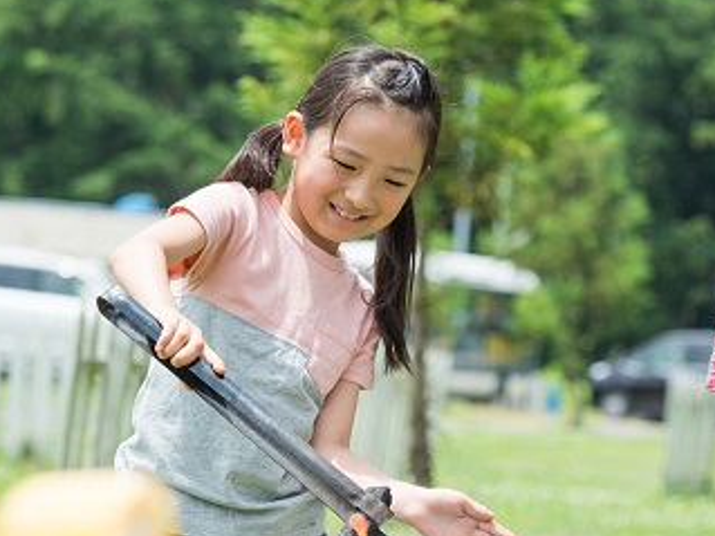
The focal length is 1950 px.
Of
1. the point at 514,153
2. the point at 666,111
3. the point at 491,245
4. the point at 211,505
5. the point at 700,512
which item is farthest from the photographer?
the point at 666,111

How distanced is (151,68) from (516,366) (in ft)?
54.7

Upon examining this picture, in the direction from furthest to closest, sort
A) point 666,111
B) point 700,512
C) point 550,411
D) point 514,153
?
point 666,111, point 550,411, point 700,512, point 514,153

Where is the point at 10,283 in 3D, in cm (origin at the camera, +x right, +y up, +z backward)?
(-404, -18, -2340)

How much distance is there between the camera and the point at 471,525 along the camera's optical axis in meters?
2.62

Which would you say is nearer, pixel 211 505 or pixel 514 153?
pixel 211 505

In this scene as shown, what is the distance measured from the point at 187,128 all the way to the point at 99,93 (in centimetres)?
212

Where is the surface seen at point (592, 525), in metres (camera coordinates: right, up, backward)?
(1.32, -1.45, -10.93)

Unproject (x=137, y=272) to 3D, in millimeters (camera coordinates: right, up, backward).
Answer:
(-283, -5, -2575)

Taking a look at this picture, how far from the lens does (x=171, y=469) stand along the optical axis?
9.96ft

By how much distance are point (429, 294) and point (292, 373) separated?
9.17 metres

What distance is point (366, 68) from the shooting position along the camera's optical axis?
10.3 ft

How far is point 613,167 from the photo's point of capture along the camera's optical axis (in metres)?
33.7

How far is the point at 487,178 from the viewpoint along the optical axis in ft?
35.9

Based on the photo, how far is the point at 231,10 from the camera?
47.3 m

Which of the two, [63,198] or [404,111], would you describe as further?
[63,198]

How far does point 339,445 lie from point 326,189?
1.33 ft

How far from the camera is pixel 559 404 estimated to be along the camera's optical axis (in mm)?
30995

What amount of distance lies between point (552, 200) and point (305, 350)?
29.1m

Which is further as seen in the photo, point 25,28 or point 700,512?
point 25,28

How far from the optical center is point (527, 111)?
34.8 ft

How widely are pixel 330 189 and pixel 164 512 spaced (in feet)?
6.03

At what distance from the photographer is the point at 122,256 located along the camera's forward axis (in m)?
2.60
